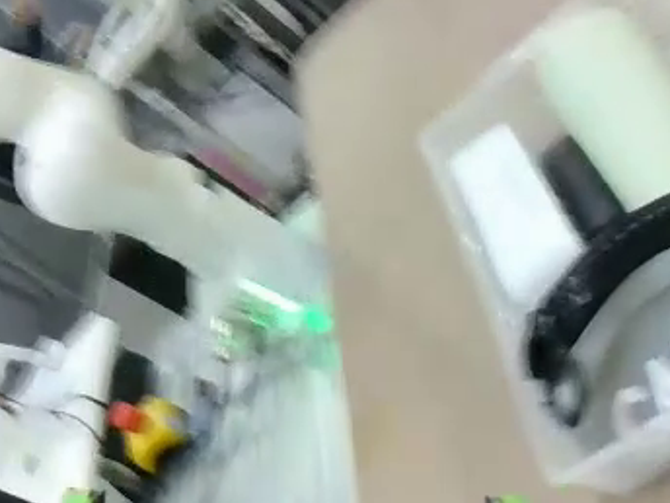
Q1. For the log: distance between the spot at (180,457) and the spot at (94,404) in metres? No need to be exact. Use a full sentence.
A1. The vector from the spot at (180,457) to the spot at (94,404) has a length of 0.16 m.

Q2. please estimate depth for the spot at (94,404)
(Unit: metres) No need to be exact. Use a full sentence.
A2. The spot at (94,404) lies at roughly 0.97 m from the camera.

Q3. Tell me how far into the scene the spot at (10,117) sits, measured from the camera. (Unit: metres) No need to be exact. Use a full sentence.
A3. The distance from the camera to the spot at (10,117) is 0.72 m.

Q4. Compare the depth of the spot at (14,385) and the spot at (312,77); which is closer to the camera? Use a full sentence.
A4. In the comparison between the spot at (14,385) and the spot at (312,77), the closer to the camera is the spot at (312,77).

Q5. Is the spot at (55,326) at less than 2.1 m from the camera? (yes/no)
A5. No.

